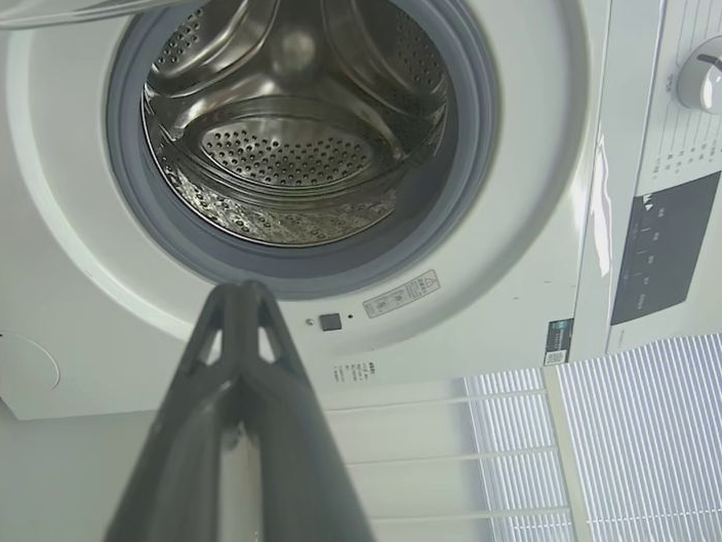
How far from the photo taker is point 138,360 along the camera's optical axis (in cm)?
56.5

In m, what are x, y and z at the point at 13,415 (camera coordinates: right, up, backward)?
(-0.502, -0.213, -0.650)

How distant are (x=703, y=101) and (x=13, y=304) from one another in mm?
680

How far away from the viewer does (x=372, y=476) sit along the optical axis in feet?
7.024

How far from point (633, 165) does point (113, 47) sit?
1.500 ft

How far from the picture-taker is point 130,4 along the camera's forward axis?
1.206 ft

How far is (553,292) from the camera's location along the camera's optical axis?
54.6cm

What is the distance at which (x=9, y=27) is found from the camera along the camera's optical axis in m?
0.349

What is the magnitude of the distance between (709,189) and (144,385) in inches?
24.72

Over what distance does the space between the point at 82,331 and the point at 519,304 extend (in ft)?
1.568

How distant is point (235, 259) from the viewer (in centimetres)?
53.5

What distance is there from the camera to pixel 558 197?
484mm

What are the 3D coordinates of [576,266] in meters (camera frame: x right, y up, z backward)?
(0.204, 0.005, -0.530)

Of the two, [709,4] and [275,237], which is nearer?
[709,4]

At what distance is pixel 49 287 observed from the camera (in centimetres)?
49.5

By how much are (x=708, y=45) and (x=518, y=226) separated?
7.68 inches

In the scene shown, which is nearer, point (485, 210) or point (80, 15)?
point (80, 15)

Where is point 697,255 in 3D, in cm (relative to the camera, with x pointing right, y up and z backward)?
(33.3, 1.6, -56.5)

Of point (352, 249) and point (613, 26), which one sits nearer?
point (613, 26)

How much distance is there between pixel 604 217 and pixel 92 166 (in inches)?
18.87

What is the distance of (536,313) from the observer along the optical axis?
22.04 inches
